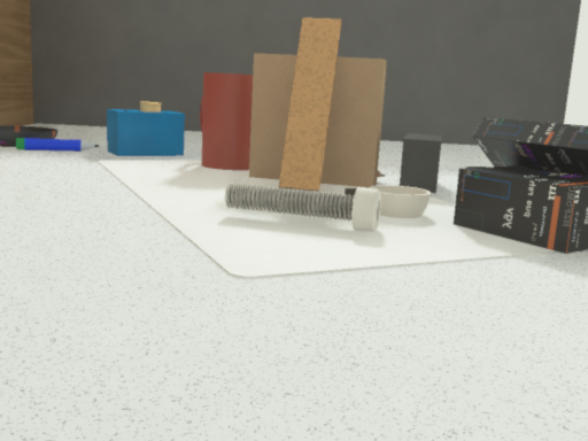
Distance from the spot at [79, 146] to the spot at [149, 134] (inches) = 3.8
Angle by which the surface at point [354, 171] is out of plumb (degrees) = 0
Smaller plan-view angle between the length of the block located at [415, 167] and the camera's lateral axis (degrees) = 77
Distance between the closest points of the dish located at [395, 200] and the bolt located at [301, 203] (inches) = 1.6
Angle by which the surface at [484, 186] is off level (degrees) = 90
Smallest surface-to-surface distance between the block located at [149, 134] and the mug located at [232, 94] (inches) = 2.0
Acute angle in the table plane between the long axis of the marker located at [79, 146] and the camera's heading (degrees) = 73
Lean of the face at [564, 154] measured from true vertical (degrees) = 53
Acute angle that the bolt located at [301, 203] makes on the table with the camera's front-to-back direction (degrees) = 75
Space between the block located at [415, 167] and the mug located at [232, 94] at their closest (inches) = 6.9
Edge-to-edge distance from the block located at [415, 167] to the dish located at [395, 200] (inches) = 4.3
